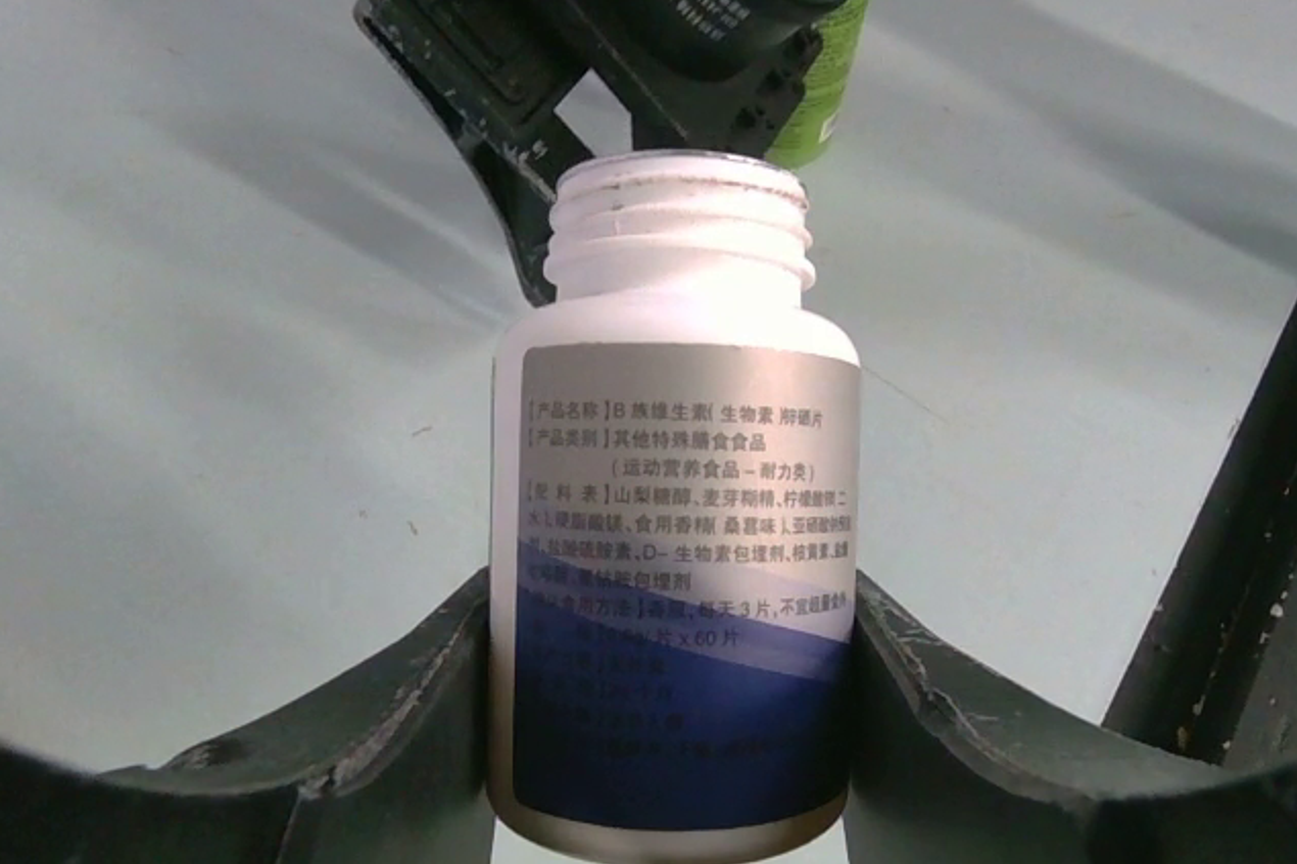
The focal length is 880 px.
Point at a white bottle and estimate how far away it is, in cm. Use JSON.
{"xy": [675, 382], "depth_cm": 9.9}
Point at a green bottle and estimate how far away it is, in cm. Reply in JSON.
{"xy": [832, 86], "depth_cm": 35.1}
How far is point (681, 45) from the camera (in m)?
0.219
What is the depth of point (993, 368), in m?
0.342
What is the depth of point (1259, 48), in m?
0.453
